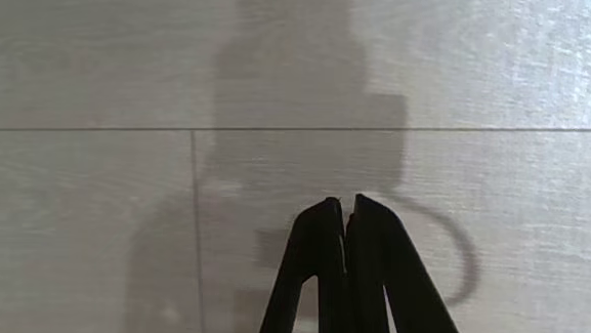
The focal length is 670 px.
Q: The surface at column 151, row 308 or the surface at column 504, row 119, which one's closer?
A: surface at column 504, row 119
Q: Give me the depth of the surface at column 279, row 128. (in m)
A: 0.47
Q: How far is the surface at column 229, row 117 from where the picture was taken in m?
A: 0.48
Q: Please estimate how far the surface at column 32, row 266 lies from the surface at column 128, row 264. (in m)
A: 0.09
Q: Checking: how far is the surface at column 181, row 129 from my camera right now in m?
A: 0.49
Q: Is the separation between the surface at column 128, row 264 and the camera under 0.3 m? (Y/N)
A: N
